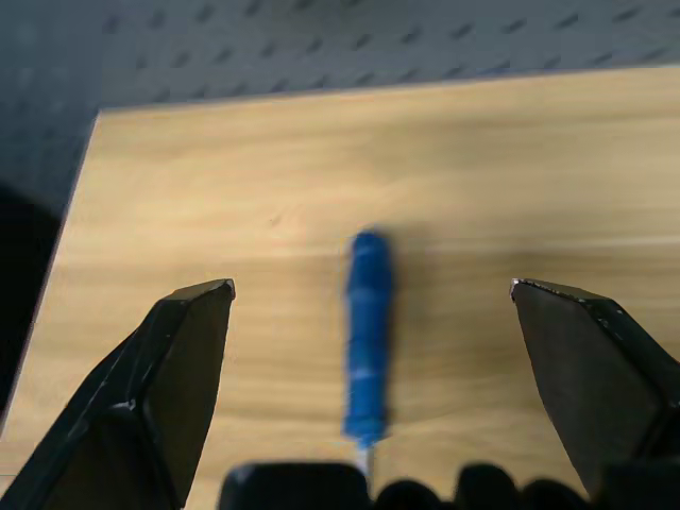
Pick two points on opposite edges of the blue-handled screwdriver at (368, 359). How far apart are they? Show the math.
Actual size ≈ 1.9 cm
Edge pixels: (346, 359), (389, 360)
Size in the image = √((389 - 346)² + (360 - 359)²) = 43 px
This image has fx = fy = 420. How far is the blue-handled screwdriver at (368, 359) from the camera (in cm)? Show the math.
Distance = focal length · actual size / size in the image = 420 · 1.9 / 43 = 18.6 cm
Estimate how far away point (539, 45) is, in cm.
20.7
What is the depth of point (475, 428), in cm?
16.4
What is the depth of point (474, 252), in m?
0.194
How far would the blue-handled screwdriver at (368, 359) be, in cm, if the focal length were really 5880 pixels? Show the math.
Distance = focal length · actual size / size in the image = 5880 · 1.9 / 43 = 259.8 cm
